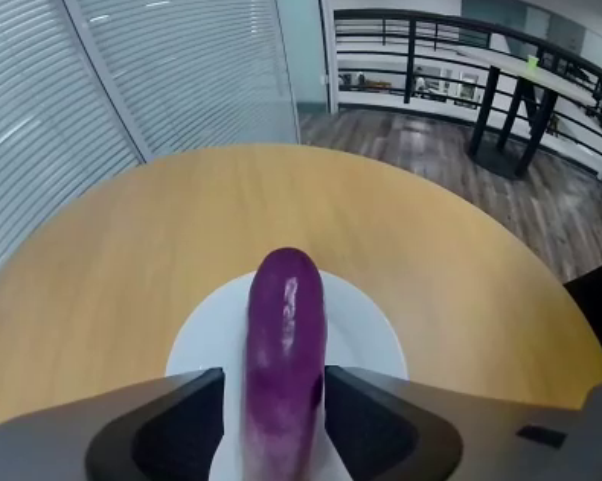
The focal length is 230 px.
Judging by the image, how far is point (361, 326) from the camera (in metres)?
0.146

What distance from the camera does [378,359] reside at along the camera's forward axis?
0.131 metres

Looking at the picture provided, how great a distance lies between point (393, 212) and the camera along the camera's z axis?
8.91 inches

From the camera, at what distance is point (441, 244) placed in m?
0.196

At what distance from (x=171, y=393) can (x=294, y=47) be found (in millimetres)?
2189

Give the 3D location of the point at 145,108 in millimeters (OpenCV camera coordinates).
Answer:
(-459, -412, 565)

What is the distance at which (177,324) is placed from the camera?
0.166 m

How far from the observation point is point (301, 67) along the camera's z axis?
71.25 inches

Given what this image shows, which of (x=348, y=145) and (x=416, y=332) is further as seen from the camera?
(x=348, y=145)

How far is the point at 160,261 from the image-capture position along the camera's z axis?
0.214 m

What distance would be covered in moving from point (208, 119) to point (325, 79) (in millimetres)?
1684

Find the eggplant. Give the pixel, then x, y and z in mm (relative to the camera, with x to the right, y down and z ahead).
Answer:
[284, 367], at (-7, 56, 92)

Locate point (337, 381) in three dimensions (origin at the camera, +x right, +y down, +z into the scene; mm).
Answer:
(15, 55, 81)

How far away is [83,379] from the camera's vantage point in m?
0.132

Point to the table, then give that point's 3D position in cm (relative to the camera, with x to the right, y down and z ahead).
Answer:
(444, 245), at (12.9, 0.3, 19.5)

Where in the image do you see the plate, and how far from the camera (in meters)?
(371,340), 0.140 meters

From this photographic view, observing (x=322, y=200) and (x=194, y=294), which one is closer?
(x=194, y=294)

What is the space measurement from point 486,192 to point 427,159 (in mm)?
471

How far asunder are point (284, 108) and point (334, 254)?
1426 mm

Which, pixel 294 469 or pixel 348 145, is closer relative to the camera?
pixel 294 469
